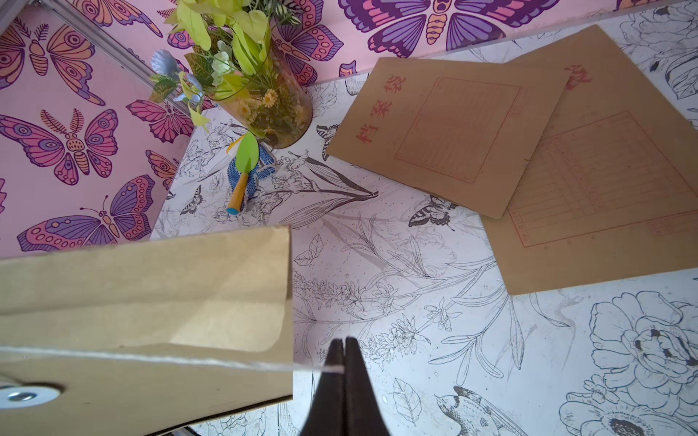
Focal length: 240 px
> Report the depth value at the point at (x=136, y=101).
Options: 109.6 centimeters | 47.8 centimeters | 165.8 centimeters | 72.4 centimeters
72.4 centimeters
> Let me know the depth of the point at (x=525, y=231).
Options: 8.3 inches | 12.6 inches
12.6 inches
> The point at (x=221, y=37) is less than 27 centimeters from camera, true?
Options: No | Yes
No
